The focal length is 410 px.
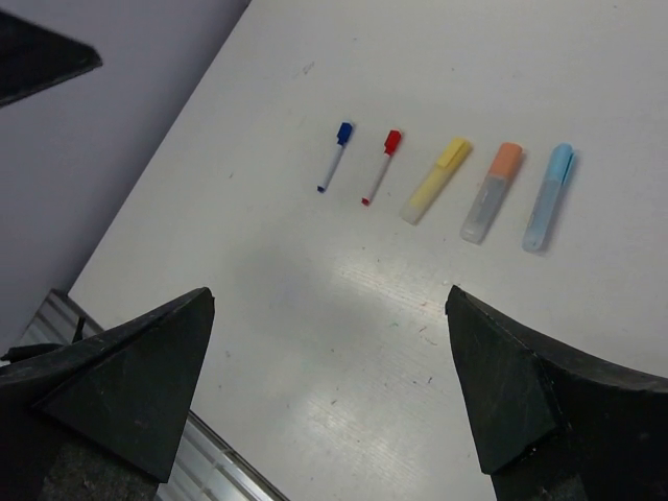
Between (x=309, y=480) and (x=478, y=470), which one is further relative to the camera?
(x=309, y=480)

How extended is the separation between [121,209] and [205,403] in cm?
42.7

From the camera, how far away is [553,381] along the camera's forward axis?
0.073 metres

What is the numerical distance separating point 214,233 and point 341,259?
8.98 inches

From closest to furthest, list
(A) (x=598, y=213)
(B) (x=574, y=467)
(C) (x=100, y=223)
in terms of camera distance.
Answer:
(B) (x=574, y=467) < (A) (x=598, y=213) < (C) (x=100, y=223)

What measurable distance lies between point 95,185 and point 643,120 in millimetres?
832

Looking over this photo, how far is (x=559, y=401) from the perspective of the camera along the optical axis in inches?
2.79

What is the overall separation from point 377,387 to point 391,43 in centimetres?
48.9

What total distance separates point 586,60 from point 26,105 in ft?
2.590

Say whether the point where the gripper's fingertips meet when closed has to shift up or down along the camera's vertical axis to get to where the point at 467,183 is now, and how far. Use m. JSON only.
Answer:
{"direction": "up", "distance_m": 0.094}

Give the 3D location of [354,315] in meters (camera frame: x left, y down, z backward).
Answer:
(-0.014, 0.078, -0.477)

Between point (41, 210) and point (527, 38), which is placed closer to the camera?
point (527, 38)

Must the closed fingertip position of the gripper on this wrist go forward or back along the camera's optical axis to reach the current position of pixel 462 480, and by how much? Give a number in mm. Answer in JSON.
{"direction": "forward", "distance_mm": 222}

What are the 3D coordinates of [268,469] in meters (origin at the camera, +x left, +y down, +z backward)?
(0.082, 0.246, -0.454)

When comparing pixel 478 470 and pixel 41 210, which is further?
pixel 41 210

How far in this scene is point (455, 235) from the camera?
459 mm

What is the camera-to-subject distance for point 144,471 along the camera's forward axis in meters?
0.100

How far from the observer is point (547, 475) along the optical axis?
0.249ft

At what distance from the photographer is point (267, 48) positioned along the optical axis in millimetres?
740

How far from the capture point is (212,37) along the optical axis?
837 mm

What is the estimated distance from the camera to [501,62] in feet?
1.694

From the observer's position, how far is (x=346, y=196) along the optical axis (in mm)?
543

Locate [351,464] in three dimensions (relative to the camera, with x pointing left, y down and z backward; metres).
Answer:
(-0.009, 0.222, -0.418)

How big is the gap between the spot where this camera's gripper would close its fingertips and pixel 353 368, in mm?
326

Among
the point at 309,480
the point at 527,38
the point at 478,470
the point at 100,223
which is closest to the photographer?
the point at 478,470

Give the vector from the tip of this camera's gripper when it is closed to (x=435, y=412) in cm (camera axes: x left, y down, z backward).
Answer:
(-9.7, 14.3, -25.3)

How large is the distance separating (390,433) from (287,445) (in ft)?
0.401
